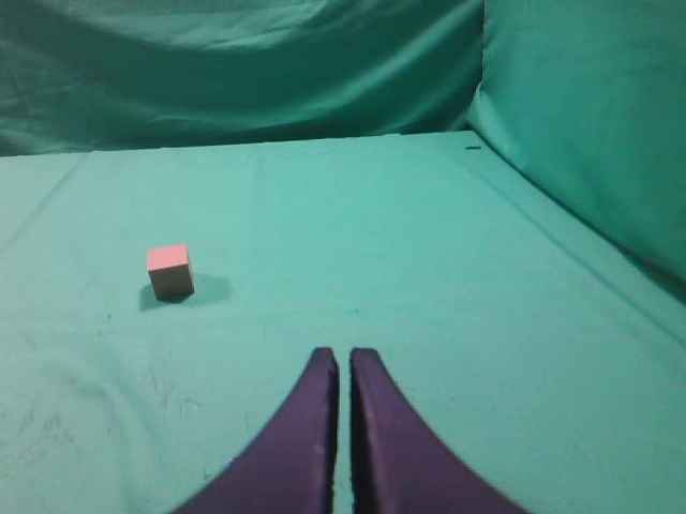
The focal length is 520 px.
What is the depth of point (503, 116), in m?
0.64
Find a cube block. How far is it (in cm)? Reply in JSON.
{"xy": [169, 270], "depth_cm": 41.7}
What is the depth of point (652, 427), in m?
0.32
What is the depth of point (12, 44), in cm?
60.2
